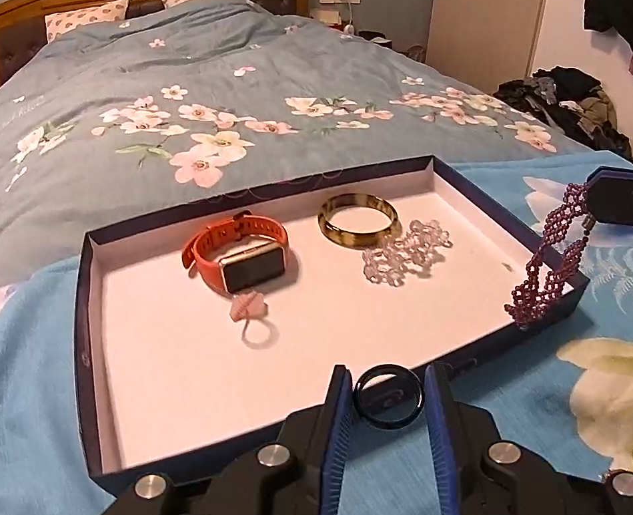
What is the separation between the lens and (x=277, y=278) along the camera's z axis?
0.894 ft

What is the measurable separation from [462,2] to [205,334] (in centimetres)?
250.9

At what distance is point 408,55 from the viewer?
2445 mm

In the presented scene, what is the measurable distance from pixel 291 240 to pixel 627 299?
26.5cm

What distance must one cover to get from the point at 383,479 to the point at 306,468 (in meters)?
0.111

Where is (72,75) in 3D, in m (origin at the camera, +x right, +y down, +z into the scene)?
(-0.860, -0.612, 1.122)

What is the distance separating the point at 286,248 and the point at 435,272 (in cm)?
10.3

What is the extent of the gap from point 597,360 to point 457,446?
0.197 meters

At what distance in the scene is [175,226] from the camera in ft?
0.961

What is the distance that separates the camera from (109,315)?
0.246 m

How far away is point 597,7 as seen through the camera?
1.131 metres

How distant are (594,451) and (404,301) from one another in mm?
149

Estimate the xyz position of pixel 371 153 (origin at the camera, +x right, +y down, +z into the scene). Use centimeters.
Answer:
(7.7, -15.1, 58.0)

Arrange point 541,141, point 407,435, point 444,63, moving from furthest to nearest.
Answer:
1. point 444,63
2. point 541,141
3. point 407,435

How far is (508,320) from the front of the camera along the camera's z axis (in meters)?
0.240

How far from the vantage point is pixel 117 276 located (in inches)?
10.81

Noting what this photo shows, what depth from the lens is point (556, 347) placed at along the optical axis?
0.220 metres

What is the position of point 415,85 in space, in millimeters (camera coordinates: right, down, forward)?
(239, -443, 969)

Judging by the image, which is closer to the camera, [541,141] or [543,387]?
[543,387]

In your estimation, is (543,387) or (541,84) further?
(541,84)

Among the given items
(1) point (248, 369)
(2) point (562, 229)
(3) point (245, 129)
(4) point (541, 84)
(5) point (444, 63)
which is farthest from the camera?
(5) point (444, 63)

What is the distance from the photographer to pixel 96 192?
46.1cm

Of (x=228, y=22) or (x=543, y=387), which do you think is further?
(x=228, y=22)
